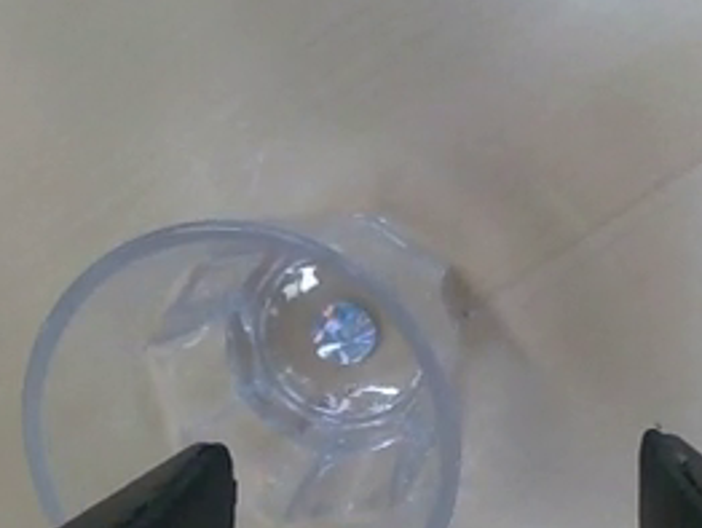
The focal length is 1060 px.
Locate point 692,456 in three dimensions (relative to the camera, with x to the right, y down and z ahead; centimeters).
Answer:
(4.1, 2.3, 12.4)

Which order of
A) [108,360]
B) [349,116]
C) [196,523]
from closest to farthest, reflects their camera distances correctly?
[196,523]
[349,116]
[108,360]

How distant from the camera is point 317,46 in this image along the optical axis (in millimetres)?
210

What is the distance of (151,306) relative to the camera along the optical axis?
0.748 feet

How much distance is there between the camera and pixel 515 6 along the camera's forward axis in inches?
7.83

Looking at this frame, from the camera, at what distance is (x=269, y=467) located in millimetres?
229

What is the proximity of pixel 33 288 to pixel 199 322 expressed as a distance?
37 mm

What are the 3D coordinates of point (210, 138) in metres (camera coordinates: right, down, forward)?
(-0.028, -0.025, 0.218)

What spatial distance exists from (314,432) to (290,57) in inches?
3.03

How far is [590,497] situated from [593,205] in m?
0.06

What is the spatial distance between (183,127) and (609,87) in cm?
8.5

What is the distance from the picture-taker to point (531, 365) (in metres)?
0.21

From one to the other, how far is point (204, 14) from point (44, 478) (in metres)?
0.11

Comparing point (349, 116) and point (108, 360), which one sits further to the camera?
point (108, 360)

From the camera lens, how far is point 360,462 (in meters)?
0.22

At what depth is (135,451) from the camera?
236 mm

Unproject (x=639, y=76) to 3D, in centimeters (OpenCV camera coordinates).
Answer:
(5.4, -3.5, 19.5)

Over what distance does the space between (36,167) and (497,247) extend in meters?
0.10

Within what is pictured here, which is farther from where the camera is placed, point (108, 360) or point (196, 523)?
point (108, 360)

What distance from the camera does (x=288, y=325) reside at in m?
0.22

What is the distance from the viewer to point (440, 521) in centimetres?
22.1

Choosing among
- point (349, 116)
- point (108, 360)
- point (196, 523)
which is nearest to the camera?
point (196, 523)
